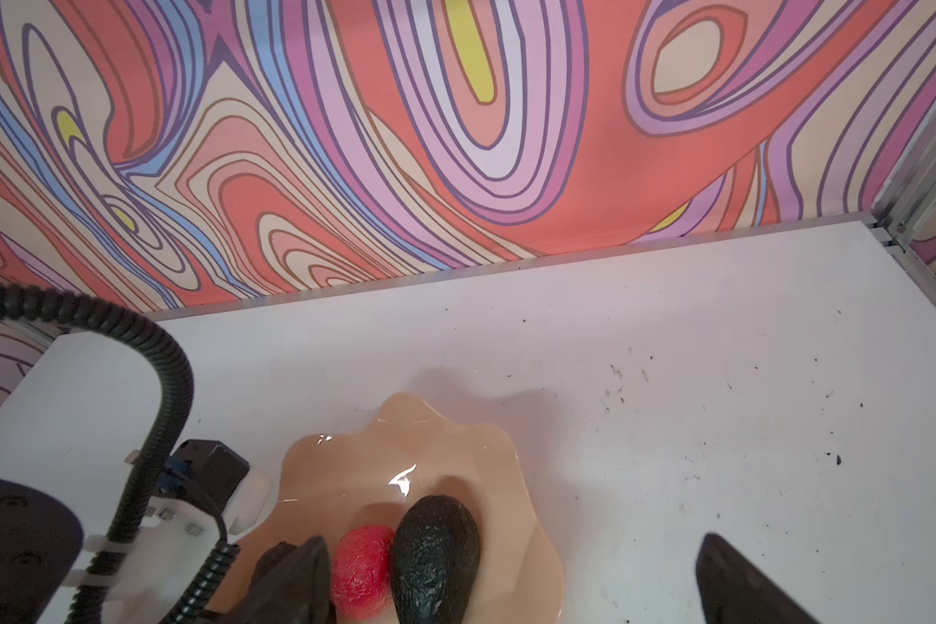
If I slice the image with a vertical cut through the gripper, which piece, left or right, would not contain the red fruit near (362, 559)?
Right.
Which word, right or left, makes 'the red fruit near (362, 559) is not to the ___ of the gripper' true from the camera's view?
Right.
